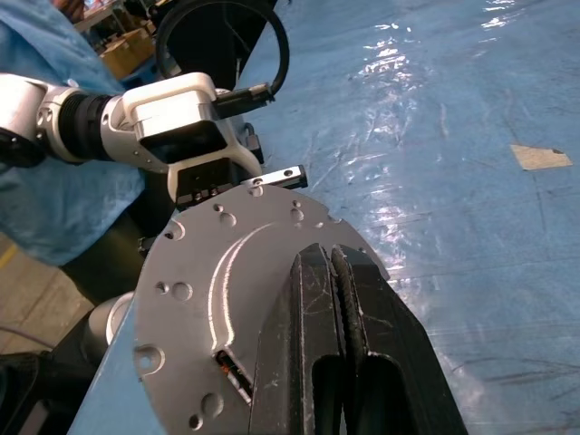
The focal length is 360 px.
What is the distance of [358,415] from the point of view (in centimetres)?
6.5

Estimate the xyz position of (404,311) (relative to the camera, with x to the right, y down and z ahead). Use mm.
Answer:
(24, 18, 71)

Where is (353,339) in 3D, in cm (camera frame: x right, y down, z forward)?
(1.3, 2.2, 6.5)

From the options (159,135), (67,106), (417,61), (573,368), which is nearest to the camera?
(573,368)

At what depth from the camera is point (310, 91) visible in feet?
1.25

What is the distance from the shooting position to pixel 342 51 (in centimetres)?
42.7

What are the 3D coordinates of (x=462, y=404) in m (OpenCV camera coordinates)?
(0.073, 0.076, 0.144)

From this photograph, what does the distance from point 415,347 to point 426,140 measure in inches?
8.86

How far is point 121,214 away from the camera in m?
0.66

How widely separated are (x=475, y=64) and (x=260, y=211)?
28.6cm

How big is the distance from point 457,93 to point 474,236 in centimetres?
14.8

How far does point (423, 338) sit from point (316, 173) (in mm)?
219

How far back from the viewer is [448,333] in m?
0.16

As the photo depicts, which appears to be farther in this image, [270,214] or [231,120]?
[231,120]

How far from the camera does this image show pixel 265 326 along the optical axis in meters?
0.07

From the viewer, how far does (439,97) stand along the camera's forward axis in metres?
0.29

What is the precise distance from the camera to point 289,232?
0.378ft

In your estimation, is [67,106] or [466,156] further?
[67,106]

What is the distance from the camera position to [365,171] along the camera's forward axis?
0.26 metres

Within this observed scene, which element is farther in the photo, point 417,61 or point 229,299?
point 417,61

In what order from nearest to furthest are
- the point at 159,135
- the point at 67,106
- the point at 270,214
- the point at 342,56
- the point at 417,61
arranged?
the point at 270,214 → the point at 159,135 → the point at 67,106 → the point at 417,61 → the point at 342,56

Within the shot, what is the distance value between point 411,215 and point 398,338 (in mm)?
164

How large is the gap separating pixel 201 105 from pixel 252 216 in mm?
87
